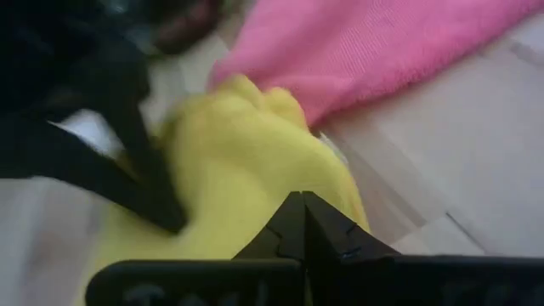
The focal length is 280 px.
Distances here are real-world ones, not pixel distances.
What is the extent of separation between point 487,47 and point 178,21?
24.2 centimetres

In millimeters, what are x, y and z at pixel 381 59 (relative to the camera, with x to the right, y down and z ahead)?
(66, -58, 167)

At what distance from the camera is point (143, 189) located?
118 mm

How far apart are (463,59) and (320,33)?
8.8 centimetres

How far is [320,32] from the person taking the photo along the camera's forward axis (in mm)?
189

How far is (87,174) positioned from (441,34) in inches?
7.73

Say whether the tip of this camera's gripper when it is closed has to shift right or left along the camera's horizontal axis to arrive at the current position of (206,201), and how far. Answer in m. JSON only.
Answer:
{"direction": "left", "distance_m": 0.040}

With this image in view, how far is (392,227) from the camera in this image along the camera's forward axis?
11.7 centimetres

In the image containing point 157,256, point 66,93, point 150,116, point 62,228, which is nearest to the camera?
point 66,93

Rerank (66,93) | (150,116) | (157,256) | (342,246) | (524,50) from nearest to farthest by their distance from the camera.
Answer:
(342,246), (66,93), (157,256), (524,50), (150,116)

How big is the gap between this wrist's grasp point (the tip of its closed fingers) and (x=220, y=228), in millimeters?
36

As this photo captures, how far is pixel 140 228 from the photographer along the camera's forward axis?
0.133 m

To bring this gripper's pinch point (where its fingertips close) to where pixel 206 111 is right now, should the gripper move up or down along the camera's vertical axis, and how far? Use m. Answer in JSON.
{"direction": "up", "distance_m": 0.039}

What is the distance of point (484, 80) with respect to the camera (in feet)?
0.474

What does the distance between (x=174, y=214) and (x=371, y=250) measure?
0.298 feet

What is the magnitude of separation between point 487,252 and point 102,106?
155 millimetres

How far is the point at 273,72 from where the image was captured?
0.181 m

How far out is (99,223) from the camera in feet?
0.571

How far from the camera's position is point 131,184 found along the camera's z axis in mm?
115

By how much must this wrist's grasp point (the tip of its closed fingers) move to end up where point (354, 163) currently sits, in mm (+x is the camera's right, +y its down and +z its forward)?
(31, -14, 32)

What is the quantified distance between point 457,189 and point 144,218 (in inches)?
5.41

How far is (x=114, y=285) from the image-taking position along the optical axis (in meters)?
0.035

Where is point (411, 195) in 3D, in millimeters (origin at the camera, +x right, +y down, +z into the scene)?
(62, 18, 122)

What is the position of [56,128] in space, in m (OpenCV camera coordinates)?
(-0.078, -0.009, 0.098)

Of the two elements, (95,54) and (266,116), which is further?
(266,116)

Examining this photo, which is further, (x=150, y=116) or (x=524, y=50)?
(x=150, y=116)
